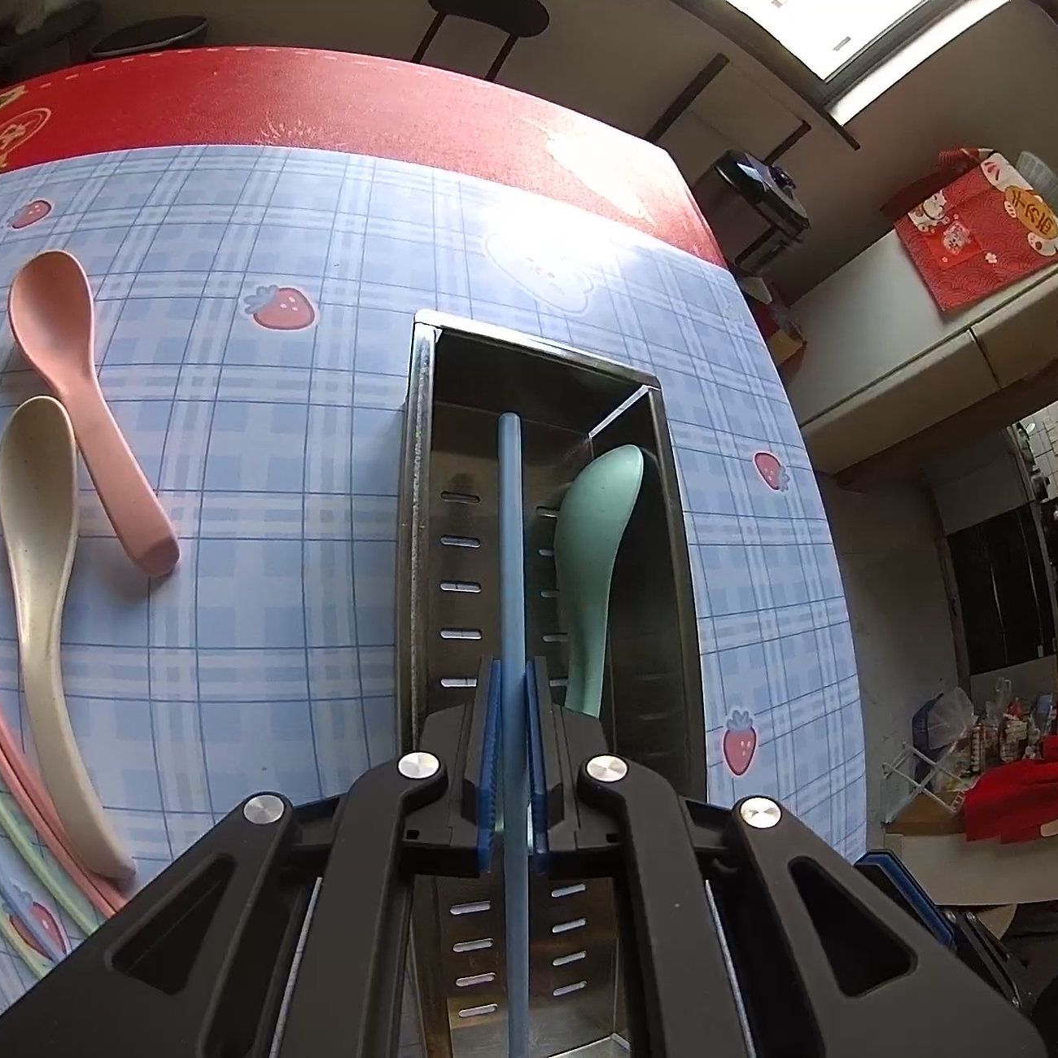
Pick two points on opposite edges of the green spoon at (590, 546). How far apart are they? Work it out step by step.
Real size ≈ 7.8 cm
Edges: (568, 670), (608, 451)
Size in pixels = sqrt((608 - 568)^2 + (670 - 451)^2) = 223 px
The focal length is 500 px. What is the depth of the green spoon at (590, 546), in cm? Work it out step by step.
Distance from the camera = focal length * real size / size in pixels = 500 * 7.8 / 223 = 17.5 cm
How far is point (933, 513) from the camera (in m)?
2.361
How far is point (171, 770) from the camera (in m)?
0.112
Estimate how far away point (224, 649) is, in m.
0.130
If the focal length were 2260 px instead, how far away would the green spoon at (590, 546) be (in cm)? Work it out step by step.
Distance from the camera = focal length * real size / size in pixels = 2260 * 7.8 / 223 = 79.0 cm
